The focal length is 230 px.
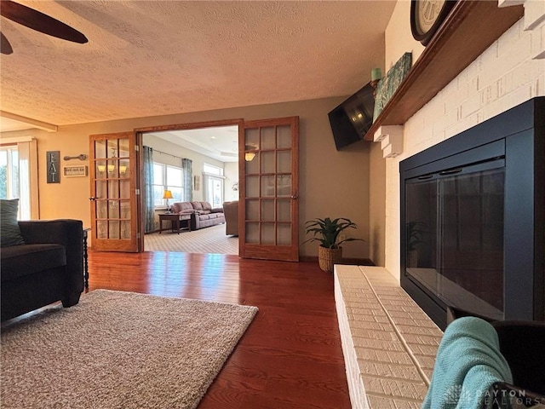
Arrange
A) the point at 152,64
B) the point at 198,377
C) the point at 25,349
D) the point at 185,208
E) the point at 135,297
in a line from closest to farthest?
1. the point at 198,377
2. the point at 25,349
3. the point at 135,297
4. the point at 152,64
5. the point at 185,208

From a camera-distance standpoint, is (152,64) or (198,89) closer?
(152,64)

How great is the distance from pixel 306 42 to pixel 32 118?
4.62 m

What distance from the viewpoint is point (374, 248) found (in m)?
2.89

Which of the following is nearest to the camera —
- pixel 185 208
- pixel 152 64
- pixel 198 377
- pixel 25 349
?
pixel 198 377

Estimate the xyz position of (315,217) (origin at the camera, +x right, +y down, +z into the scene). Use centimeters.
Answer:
(60, 18, 326)

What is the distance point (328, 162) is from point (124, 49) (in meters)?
2.52

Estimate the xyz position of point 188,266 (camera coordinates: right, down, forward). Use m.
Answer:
(-1.07, 0.78, 2.96)

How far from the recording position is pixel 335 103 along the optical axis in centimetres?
316

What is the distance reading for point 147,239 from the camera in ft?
17.2

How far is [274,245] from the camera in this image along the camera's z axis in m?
3.31

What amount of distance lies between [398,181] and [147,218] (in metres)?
5.95

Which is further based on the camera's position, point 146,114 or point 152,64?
point 146,114

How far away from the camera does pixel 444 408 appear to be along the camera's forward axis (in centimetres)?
35

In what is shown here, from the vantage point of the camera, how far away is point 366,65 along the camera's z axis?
7.92 ft

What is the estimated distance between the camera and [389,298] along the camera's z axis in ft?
4.39

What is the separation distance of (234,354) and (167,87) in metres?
2.95

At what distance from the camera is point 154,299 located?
1.92 m

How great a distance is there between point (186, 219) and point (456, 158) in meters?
6.21

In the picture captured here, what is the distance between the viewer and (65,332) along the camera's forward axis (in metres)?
1.44

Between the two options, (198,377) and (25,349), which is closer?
(198,377)

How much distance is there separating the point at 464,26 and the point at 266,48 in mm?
1795

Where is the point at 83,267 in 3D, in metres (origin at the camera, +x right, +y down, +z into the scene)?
(-1.53, 0.51, 1.89)
